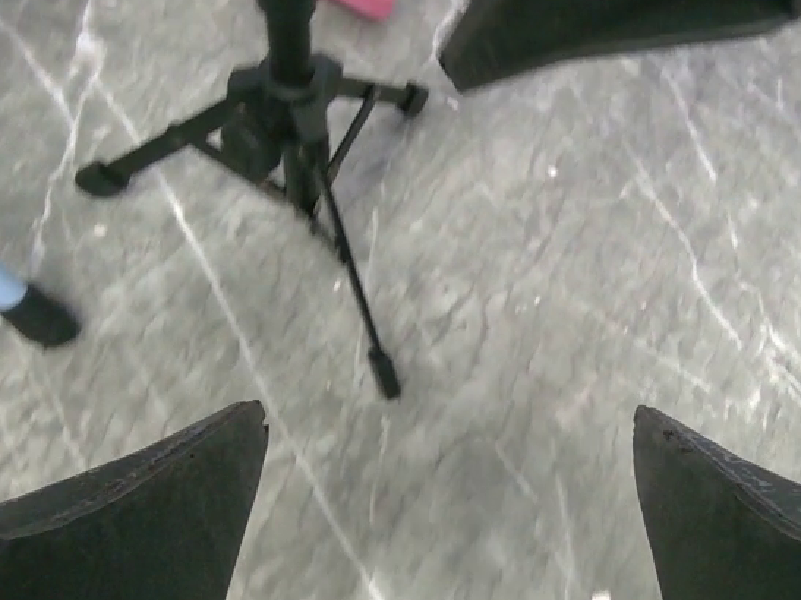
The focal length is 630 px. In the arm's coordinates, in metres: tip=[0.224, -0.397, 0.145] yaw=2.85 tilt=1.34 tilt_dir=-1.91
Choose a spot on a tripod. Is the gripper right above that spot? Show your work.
Tripod: at (270, 114)
Going straight down, the gripper lands at: (395, 517)
Error right in the picture ≈ -0.059 m
Error up in the picture ≈ 0.118 m
Picture right, in the arm's axes = (cos(yaw), sin(yaw)) = (cos(2.85), sin(2.85)) = (-0.958, 0.287)
Picture up, in the arm's axes = (-sin(yaw), cos(yaw)) = (-0.287, -0.958)
Move = error right × picture right + error up × picture up = -0.059 × (-0.958, 0.287) + 0.118 × (-0.287, -0.958) = (0.023, -0.130) m
Target = tip + move = (0.224, -0.397) + (0.023, -0.130) = (0.247, -0.527) m
Length of the move = √(0.023² + (-0.130)²) = 0.132 m
Lined up (within 0.02 m)? 0.132 ≥ 0.02, so no
